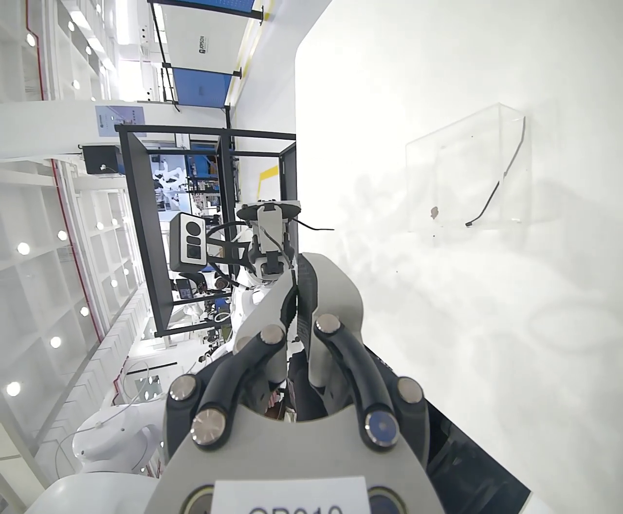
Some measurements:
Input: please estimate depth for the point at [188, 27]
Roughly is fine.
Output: About 222 centimetres from the camera.
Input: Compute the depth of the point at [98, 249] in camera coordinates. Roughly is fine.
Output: Around 424 centimetres.
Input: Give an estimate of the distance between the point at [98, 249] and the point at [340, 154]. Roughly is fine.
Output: I'd say 544 centimetres.
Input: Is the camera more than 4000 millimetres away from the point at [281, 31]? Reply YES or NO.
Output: NO
